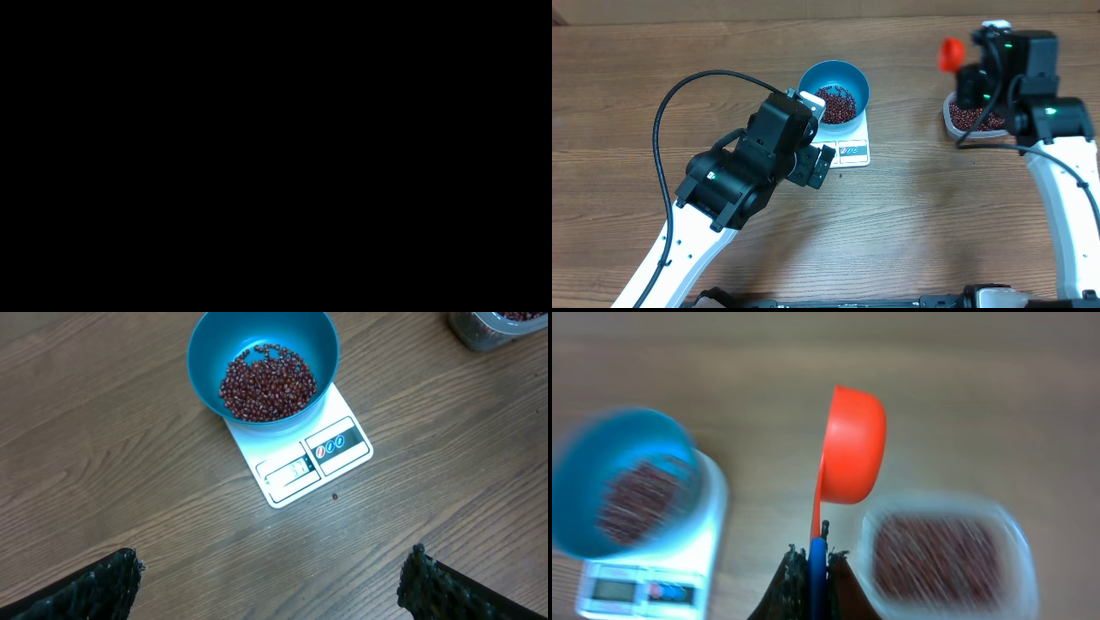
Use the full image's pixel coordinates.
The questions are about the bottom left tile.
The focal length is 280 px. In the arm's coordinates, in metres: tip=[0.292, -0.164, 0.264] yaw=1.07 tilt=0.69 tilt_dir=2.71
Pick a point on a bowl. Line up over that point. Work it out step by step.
Bowl: pixel (210, 350)
Going straight down, the gripper lands at: (287, 541)
Offset right in the image ≈ -0.094 m
Offset up in the image ≈ 0.229 m
Image right, in the arm's axes = (cos(yaw), sin(yaw)) = (cos(1.07), sin(1.07)) = (0.480, 0.877)
Image up, in the arm's axes = (-sin(yaw), cos(yaw)) = (-0.877, 0.480)
Move = offset right × image right + offset up × image up = -0.094 × (0.480, 0.877) + 0.229 × (-0.877, 0.480) = (-0.246, 0.027) m
Target = tip + move = (0.292, -0.164) + (-0.246, 0.027) = (0.046, -0.137) m
Distance to move = √((-0.246)² + 0.027²) = 0.247 m
Lined up before the move (within 0.02 m)? 0.247 ≥ 0.02, so no
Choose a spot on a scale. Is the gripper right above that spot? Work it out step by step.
Scale: pixel (282, 440)
Going straight down, the gripper lands at: (287, 541)
Offset right in the image ≈ -0.005 m
Offset up in the image ≈ 0.128 m
Image right, in the arm's axes = (cos(yaw), sin(yaw)) = (cos(1.07), sin(1.07)) = (0.480, 0.877)
Image up, in the arm's axes = (-sin(yaw), cos(yaw)) = (-0.877, 0.480)
Move = offset right × image right + offset up × image up = -0.005 × (0.480, 0.877) + 0.128 × (-0.877, 0.480) = (-0.115, 0.057) m
Target = tip + move = (0.292, -0.164) + (-0.115, 0.057) = (0.177, -0.107) m
Distance to move = √((-0.115)² + 0.057²) = 0.128 m
Lined up (within 0.02 m)? 0.128 ≥ 0.02, so no
